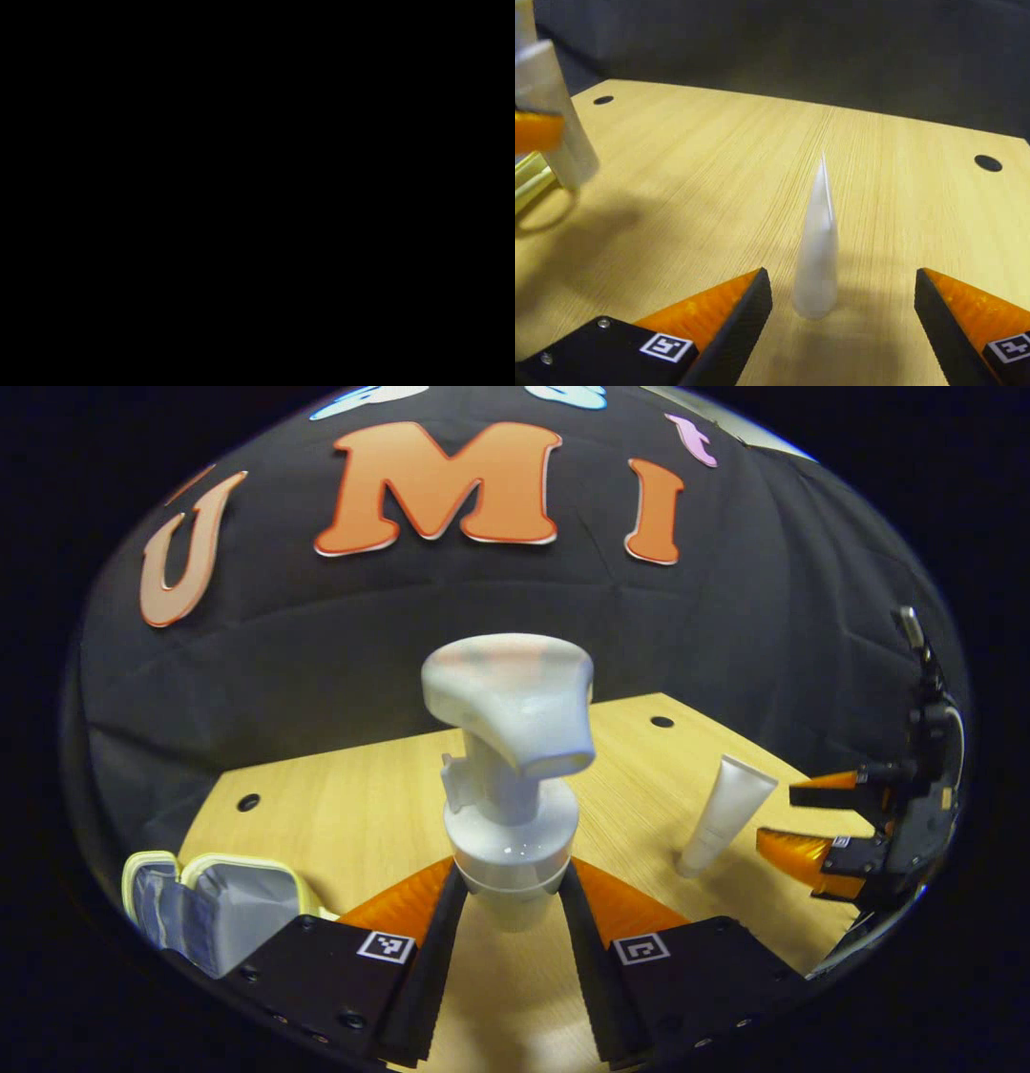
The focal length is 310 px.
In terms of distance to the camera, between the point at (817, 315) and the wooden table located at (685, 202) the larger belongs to the wooden table located at (685, 202).
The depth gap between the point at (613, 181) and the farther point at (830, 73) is 11cm.
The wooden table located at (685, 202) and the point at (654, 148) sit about 15cm from each other.
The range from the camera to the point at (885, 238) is 32cm.
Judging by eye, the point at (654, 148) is 45cm from the camera.
